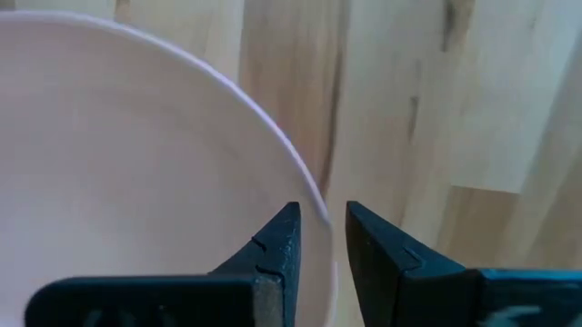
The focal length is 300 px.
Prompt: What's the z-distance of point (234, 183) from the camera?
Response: 13.1cm.

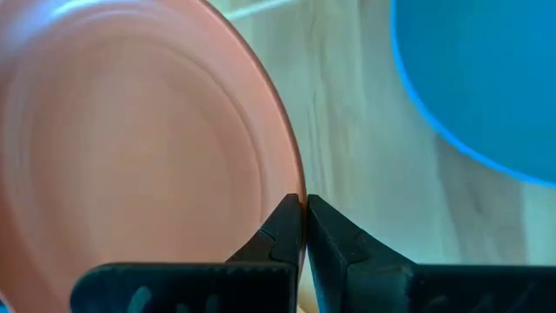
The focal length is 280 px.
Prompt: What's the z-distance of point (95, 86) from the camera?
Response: 14.1cm.

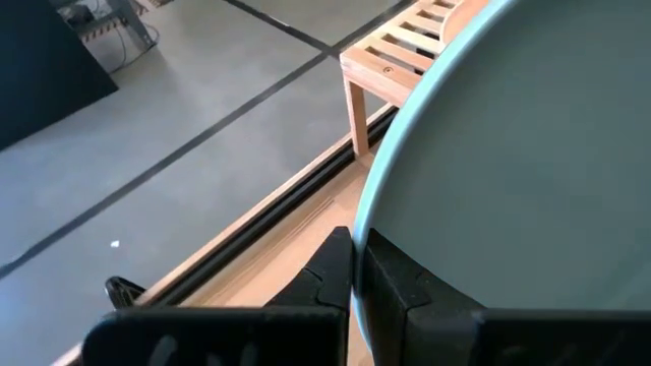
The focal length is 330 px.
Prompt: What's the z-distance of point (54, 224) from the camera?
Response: 167.1cm.

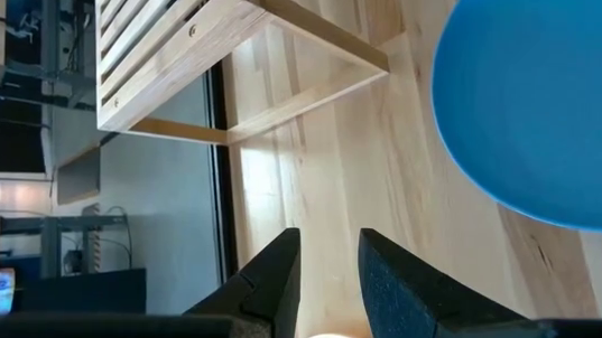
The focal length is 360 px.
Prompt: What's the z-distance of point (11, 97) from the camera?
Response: 323.9cm.

